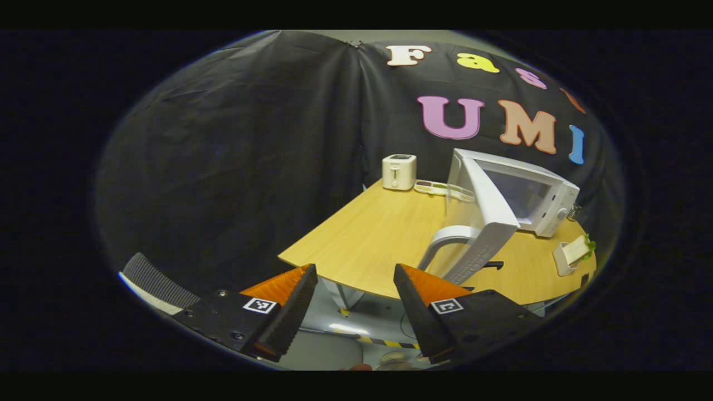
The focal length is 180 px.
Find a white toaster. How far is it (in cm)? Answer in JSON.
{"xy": [399, 171], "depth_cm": 69.6}
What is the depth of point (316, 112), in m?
0.643
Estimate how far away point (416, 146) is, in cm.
82.9
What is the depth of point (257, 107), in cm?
44.4
